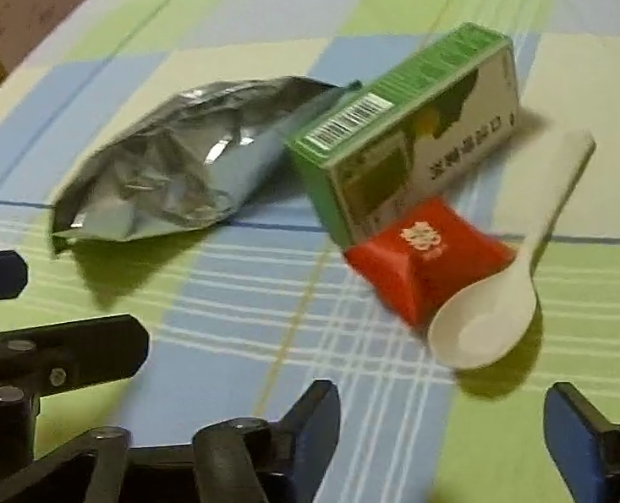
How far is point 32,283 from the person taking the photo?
0.354 meters

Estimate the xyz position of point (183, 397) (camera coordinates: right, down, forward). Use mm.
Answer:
(-56, 63, 267)

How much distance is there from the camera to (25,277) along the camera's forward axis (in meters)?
0.230

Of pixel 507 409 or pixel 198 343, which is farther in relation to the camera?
pixel 198 343

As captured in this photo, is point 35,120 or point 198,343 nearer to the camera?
point 198,343

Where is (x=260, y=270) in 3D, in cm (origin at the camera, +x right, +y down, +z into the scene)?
(-2.4, 0.9, 30.6)

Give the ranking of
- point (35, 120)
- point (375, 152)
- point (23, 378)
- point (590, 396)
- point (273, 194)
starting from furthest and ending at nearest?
1. point (35, 120)
2. point (273, 194)
3. point (375, 152)
4. point (590, 396)
5. point (23, 378)

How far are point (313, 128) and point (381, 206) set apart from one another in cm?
4.6

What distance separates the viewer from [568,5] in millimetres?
387

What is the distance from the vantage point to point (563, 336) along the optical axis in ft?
0.756

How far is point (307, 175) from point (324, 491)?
13.1 centimetres

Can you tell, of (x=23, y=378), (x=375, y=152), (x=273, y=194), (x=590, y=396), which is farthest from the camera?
(x=273, y=194)

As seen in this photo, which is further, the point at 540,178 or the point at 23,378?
the point at 540,178

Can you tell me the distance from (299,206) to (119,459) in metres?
0.248

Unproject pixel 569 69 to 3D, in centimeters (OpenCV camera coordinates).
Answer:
(15.0, -10.8, 33.9)

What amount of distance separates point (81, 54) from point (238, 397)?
432 millimetres

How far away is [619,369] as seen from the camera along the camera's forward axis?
21.3 cm

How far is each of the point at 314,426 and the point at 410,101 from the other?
0.184 meters

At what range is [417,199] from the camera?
0.954ft

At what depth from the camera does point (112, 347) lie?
0.176 meters

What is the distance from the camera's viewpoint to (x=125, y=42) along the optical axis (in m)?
0.545

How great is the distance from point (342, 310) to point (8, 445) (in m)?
0.176

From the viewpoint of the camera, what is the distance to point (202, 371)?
0.274 m
